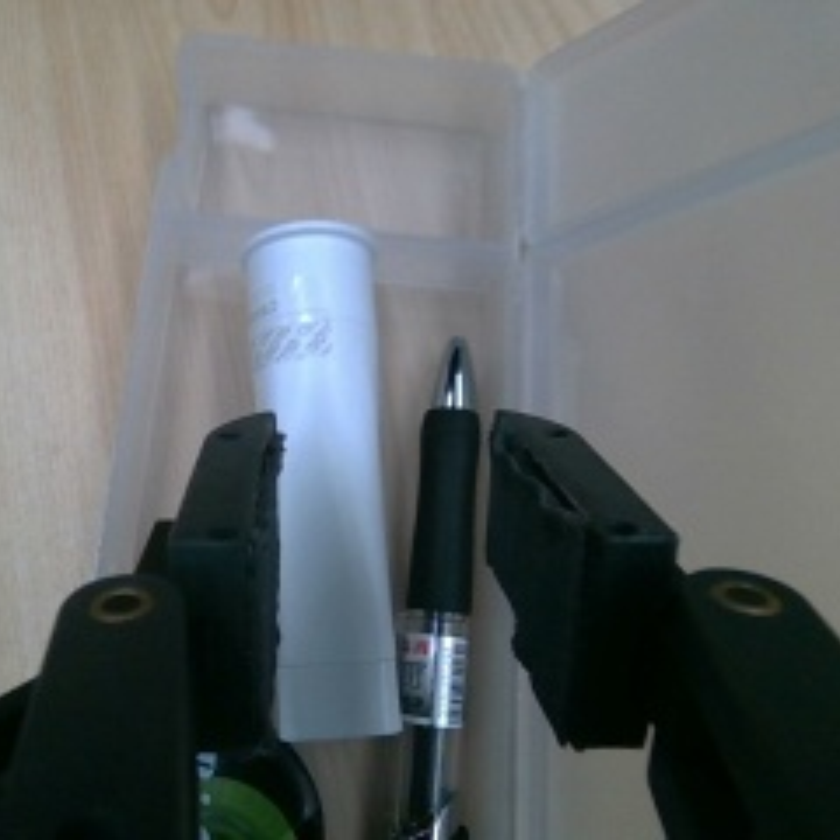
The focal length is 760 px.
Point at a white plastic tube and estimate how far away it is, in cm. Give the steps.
Pixel: (309, 260)
Edges: (305, 221), (340, 735)
Size in the image = sqrt((340 - 305)^2 + (735 - 221)^2) = 515 px
Actual size: about 8.8 cm
Distance from the camera = focal length * actual size / size in the image = 760 * 8.8 / 515 = 13.0 cm
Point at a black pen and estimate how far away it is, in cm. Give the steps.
Pixel: (439, 603)
Edges: (408, 588), (471, 591)
Size in the image = sqrt((471 - 408)^2 + (591 - 588)^2) = 63 px
Actual size: about 1.1 cm
Distance from the camera = focal length * actual size / size in the image = 760 * 1.1 / 63 = 13.3 cm
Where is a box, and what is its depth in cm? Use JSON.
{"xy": [705, 215], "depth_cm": 17.3}
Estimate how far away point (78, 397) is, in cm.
15.3
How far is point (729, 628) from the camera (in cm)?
6.4
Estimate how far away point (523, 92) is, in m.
0.18
